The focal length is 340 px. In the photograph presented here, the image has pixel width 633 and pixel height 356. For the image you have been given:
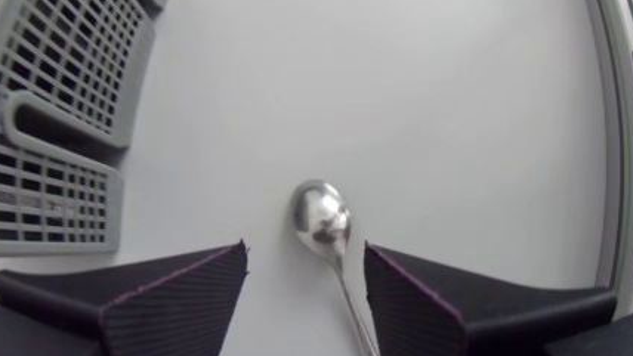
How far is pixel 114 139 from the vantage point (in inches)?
6.42

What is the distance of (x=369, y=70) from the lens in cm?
18.2

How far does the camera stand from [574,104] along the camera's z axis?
0.175 m

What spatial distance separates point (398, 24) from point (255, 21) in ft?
0.291

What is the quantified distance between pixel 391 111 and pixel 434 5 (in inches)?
3.32

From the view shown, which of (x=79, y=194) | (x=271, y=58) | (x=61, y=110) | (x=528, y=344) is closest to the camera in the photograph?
(x=528, y=344)

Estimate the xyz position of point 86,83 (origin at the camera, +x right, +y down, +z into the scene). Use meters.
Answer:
(-0.113, -0.045, 0.132)

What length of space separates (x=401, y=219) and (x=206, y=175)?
0.107m

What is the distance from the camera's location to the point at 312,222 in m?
0.159

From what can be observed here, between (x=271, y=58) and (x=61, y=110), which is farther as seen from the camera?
(x=271, y=58)

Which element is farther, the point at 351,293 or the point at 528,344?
the point at 351,293

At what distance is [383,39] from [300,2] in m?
0.058

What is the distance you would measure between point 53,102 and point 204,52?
0.328 ft

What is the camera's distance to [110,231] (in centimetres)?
16.4

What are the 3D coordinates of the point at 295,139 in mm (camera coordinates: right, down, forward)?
(-11, -20, 177)

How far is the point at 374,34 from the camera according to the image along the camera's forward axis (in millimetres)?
185

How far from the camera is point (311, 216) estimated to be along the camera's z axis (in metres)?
0.160

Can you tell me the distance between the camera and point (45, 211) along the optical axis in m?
0.111

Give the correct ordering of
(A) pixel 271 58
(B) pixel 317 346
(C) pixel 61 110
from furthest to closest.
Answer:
(A) pixel 271 58 → (B) pixel 317 346 → (C) pixel 61 110

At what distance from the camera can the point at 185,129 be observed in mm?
180

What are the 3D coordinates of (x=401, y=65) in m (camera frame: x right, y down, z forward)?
(0.049, -0.065, 0.182)

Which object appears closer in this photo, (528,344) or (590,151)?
(528,344)

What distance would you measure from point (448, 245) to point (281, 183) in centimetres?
9.4
